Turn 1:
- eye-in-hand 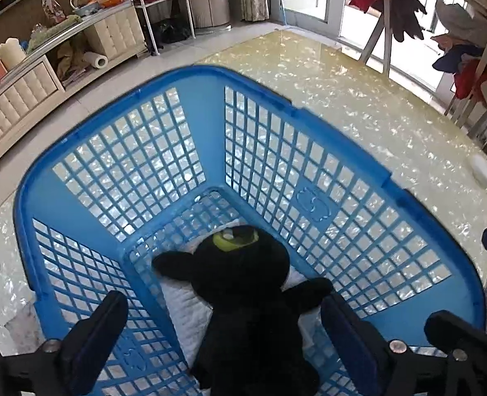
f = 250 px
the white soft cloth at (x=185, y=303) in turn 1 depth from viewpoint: 0.17 m.
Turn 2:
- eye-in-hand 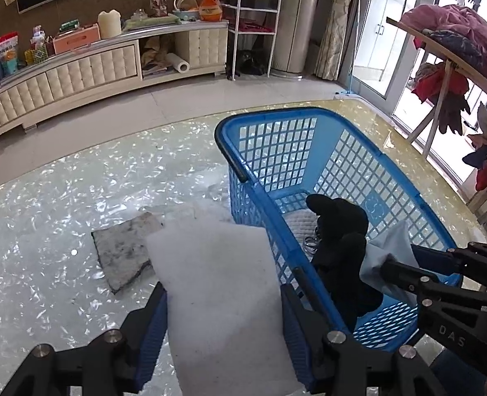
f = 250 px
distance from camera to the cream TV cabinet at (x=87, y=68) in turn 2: 1.09 m.
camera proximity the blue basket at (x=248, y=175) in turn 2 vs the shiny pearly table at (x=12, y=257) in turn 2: The blue basket.
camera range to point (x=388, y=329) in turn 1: 0.14 m.
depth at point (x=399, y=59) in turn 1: 1.31 m.
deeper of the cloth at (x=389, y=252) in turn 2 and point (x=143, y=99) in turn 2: Point (x=143, y=99) in turn 2.
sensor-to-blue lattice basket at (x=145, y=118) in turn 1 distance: 0.17 m.
